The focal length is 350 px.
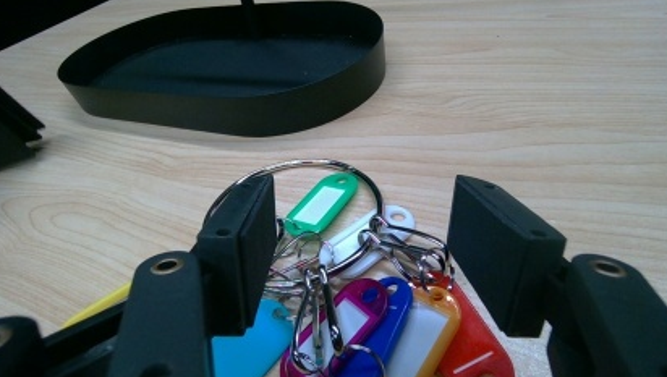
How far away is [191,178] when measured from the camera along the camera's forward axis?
21.0 cm

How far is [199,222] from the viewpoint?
0.598ft

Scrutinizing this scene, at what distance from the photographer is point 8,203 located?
223 millimetres

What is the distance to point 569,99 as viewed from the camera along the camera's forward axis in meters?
0.206

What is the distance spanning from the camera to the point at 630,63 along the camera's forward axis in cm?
22.1

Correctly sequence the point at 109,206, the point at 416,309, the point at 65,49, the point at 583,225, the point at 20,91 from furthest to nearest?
the point at 65,49, the point at 20,91, the point at 109,206, the point at 583,225, the point at 416,309

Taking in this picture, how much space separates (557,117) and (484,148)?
4.9cm

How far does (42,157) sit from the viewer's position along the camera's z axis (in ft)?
0.840

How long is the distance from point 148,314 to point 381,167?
0.149m

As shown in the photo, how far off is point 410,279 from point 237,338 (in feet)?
0.222

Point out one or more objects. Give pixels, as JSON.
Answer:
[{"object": "metal ring", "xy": [348, 262]}]

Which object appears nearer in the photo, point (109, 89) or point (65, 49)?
point (109, 89)

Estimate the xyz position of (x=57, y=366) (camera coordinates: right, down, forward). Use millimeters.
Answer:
(-48, 31, 60)

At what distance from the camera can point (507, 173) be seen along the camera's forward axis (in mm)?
172

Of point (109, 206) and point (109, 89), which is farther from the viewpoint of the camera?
point (109, 89)

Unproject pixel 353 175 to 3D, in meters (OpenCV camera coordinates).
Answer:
(0.011, -0.007, 0.185)

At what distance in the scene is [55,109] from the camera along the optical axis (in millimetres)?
313

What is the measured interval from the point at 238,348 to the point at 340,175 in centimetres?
9.4
